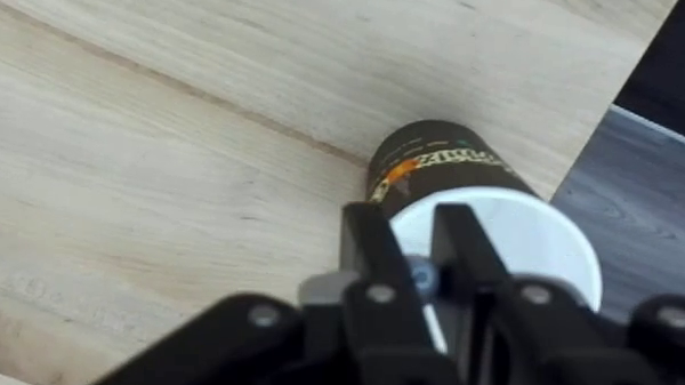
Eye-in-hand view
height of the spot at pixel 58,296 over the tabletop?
Its height is 0.0 cm.

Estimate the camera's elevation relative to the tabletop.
It's 37.0 cm up.

